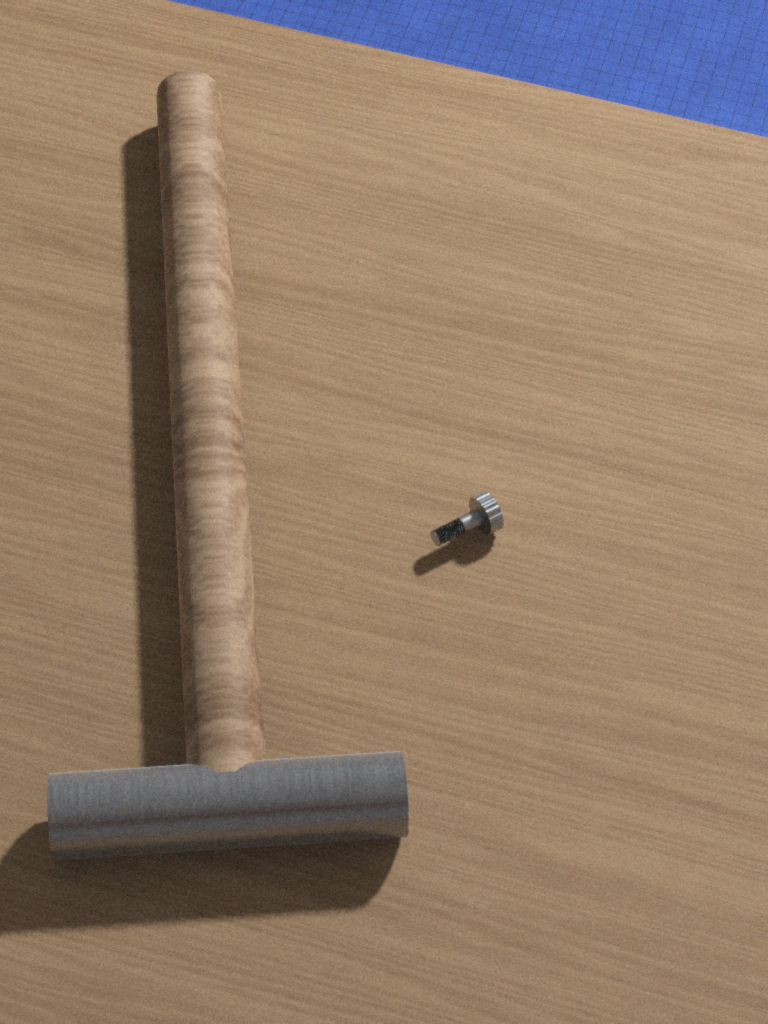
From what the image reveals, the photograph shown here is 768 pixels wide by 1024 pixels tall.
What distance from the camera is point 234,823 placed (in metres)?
0.710

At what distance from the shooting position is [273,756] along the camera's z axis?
74.8 cm

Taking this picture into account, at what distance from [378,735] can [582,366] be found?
173 millimetres

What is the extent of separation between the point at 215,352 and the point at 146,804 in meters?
0.180

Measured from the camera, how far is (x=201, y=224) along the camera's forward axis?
0.847m

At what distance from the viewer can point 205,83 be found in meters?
0.892

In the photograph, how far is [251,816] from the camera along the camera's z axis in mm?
710

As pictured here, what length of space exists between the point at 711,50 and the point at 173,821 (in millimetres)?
1697

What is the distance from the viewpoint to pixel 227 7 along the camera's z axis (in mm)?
2285

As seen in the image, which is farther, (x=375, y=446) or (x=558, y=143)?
(x=558, y=143)

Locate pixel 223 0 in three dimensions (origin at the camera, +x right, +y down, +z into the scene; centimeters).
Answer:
(-15.8, -50.5, 229.0)

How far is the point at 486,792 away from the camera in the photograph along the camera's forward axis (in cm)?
74.3

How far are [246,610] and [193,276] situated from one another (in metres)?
0.142

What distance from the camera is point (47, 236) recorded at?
876 millimetres

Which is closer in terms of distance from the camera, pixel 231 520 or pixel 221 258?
pixel 231 520

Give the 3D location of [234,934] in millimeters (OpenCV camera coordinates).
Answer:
(-46, 130, 712)

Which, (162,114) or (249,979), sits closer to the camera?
(249,979)

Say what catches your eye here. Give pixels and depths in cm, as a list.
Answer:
- bolt (477,517): 79.4 cm
